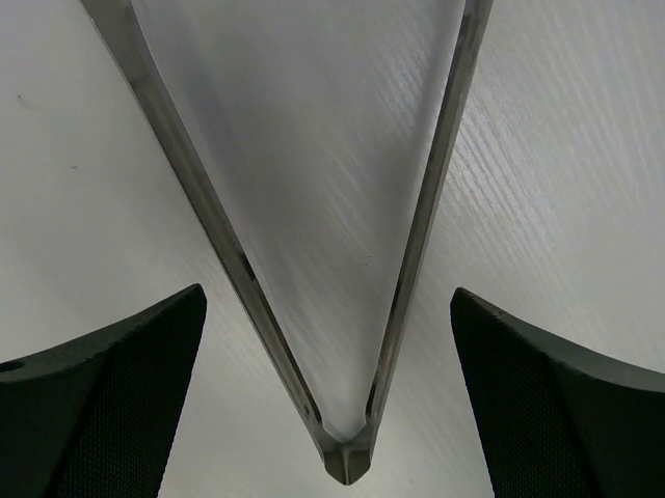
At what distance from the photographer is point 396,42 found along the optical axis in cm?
14.4

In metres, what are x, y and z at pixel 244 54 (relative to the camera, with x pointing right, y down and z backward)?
(-0.032, -0.070, -0.146)

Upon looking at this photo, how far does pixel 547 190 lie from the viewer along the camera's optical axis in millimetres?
162

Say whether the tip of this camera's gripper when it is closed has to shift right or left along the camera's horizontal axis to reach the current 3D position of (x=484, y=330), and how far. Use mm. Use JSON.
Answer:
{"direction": "right", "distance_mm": 47}

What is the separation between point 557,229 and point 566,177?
0.071ft

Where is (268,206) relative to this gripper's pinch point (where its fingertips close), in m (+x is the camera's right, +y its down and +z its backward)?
(-0.024, -0.035, -0.017)

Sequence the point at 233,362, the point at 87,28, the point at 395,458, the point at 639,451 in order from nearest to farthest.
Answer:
the point at 639,451, the point at 87,28, the point at 233,362, the point at 395,458

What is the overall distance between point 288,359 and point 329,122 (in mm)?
109

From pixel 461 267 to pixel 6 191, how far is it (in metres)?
0.19

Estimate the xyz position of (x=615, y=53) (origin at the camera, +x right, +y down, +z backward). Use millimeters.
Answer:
(101, -70, -144)

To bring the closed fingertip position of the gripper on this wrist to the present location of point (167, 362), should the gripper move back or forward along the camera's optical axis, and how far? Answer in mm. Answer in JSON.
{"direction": "back", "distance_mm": 33}

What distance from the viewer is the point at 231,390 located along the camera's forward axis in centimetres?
20.0

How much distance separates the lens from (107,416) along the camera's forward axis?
0.282 feet

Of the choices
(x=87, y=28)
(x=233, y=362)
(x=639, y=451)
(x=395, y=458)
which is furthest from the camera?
(x=395, y=458)

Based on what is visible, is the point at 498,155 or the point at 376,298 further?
the point at 376,298

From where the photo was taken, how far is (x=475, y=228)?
168mm

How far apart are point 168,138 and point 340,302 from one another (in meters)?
0.10

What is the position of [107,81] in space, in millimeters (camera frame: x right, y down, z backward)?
(-84, -62, -150)

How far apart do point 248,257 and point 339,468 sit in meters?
0.13

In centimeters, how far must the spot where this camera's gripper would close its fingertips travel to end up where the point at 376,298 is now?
3.8

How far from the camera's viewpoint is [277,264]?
175 millimetres

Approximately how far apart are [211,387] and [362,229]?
10.9cm

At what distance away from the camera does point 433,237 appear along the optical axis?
17.0cm

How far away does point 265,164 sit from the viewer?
0.16m

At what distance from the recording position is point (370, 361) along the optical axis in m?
0.19

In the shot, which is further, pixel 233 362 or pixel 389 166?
pixel 233 362

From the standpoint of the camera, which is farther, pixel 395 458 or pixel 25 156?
pixel 395 458
